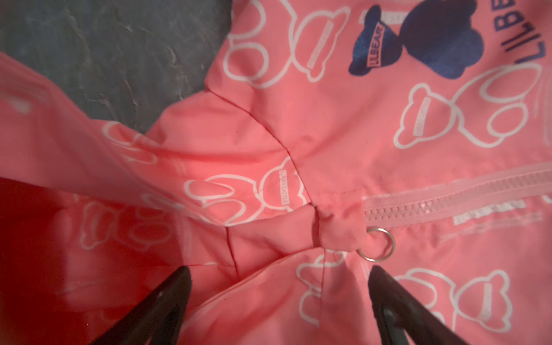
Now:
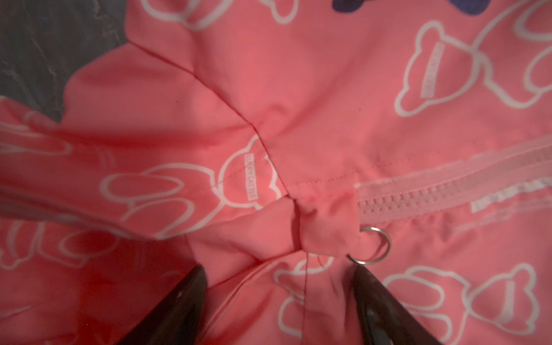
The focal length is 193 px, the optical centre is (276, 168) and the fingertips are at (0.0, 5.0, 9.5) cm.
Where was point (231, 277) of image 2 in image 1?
[261, 267]
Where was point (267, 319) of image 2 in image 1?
[289, 307]
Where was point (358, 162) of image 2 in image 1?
[365, 180]
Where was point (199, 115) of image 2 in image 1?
[251, 141]
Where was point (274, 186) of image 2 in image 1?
[301, 195]
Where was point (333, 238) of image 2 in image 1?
[346, 236]
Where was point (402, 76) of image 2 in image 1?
[399, 119]
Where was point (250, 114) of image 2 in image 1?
[287, 142]
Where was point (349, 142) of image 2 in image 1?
[358, 165]
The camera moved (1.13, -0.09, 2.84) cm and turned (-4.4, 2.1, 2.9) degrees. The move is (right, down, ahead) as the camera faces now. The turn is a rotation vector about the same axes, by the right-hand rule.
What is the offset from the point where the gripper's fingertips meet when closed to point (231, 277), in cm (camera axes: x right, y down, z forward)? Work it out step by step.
Match in image 1: (261, 267)
Lens distortion: small
Without the rotation = (261, 267) rotated by (4.4, -2.1, -2.9) degrees = (259, 250)
Disparity in x = 259 - 231 = 28 px
Pixels from centre = 259 - 276 = -17 px
Depth = (focal length * move right - pixels from centre * move ahead) / disparity = (193 * 1.13 - (-17) * 2.84) / 28 = (218.09 - (-48.28)) / 28 = 266.37 / 28 = 9.5 cm
Right of the camera: about -2.2 cm
Down from the camera: about 5.0 cm
Offset = (right, down, depth) - fingertips = (-2.2, 5.0, 9.5) - (0.0, 5.0, 9.5) = (-2.2, 0.0, 0.0) cm
Between the fingers? maybe
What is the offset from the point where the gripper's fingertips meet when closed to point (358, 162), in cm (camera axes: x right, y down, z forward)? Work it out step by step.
Match in image 1: (365, 180)
Lens distortion: small
Without the rotation = (365, 180) rotated by (4.4, -2.1, -2.9) degrees = (357, 161)
Disparity in x = 357 - 358 = -1 px, too small to triangulate
Depth by eye: about 8.2 cm
Right of the camera = (x - centre x) * depth / focal length = (358 - 276) * 8.2 / 193 = 3.5 cm
Down from the camera = (y - centre y) * depth / focal length = (162 - 168) * 8.2 / 193 = -0.3 cm
Offset = (right, down, depth) - fingertips = (3.5, -0.3, 8.2) - (0.0, 5.0, 9.5) = (3.5, -5.3, -1.3) cm
Between the fingers? no
